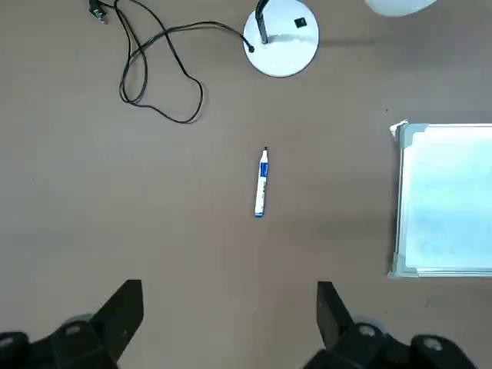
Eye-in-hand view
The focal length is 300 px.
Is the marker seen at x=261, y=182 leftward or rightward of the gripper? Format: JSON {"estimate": "right"}
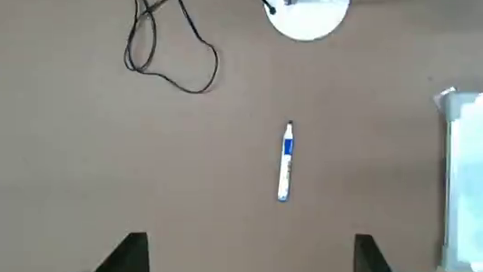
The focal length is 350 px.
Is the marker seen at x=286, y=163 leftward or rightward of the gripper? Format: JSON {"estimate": "right"}
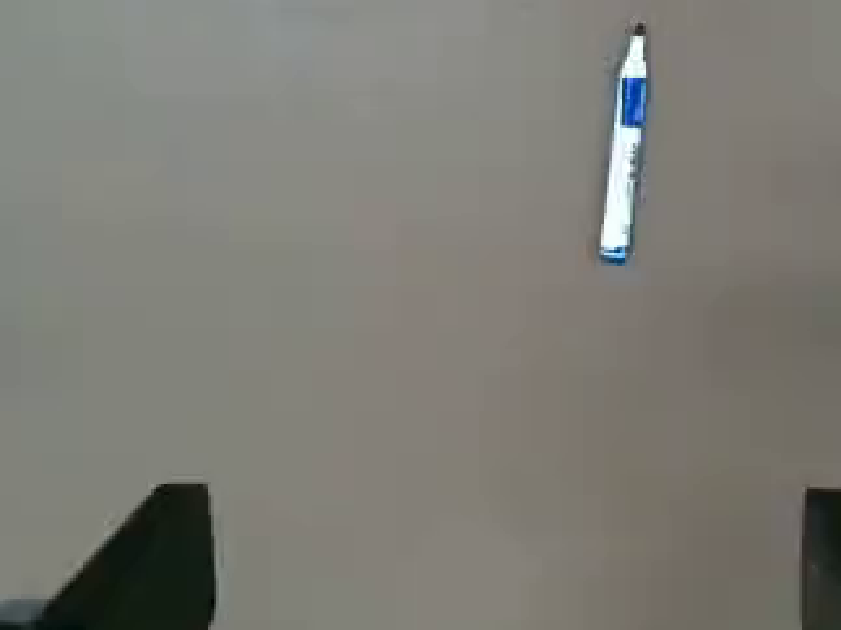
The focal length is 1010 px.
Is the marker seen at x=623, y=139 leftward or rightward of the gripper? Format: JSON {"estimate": "right"}
